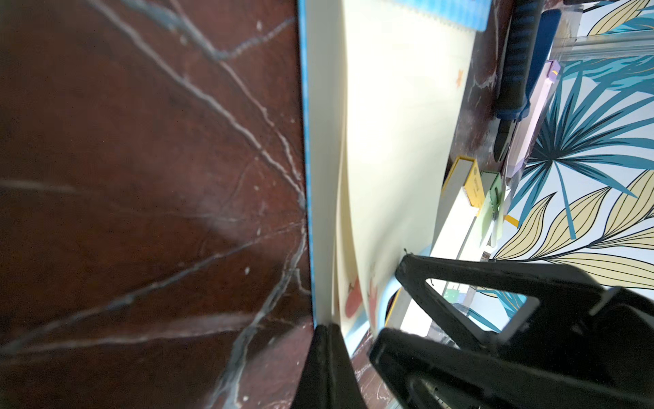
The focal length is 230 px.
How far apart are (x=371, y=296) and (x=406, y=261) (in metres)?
0.027

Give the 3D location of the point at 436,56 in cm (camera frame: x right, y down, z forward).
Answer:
(4.0, -5.1, 8.4)

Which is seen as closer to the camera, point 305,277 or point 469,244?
point 305,277

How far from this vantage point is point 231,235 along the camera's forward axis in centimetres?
6.6

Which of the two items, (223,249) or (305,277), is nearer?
(223,249)

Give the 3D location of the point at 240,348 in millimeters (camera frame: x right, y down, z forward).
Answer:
(-30, 48, 81)

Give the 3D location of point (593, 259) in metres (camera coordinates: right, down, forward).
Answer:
(0.638, 0.123, 0.544)

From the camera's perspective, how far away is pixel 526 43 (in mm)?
177

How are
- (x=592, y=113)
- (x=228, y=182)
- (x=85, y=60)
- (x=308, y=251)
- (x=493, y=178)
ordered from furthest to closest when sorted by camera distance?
(x=592, y=113) → (x=493, y=178) → (x=308, y=251) → (x=228, y=182) → (x=85, y=60)

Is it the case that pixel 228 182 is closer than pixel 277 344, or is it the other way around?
pixel 228 182

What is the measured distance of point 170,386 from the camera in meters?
0.066

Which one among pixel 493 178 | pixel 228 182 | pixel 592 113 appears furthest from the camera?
pixel 592 113

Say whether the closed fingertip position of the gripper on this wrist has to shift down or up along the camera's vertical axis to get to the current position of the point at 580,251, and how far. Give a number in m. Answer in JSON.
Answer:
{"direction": "down", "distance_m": 0.057}

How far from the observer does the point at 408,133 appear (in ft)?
0.295

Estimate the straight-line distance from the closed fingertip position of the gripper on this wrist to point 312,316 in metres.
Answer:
0.013

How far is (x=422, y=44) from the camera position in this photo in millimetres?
76

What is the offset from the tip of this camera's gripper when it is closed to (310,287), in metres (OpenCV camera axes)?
(-0.007, -0.017, 0.003)

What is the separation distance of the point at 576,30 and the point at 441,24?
28.96 inches

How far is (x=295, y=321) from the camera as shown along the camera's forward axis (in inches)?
3.86

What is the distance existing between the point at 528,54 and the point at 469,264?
7.04 inches

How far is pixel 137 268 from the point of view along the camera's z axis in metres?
0.052

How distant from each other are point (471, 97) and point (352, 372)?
18.9cm

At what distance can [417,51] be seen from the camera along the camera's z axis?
0.076 meters

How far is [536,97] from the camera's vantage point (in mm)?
299

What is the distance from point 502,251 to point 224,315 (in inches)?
31.65

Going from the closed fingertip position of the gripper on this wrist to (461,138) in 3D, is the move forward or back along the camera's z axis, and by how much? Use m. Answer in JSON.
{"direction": "forward", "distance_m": 0.084}

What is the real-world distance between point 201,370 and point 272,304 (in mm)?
28
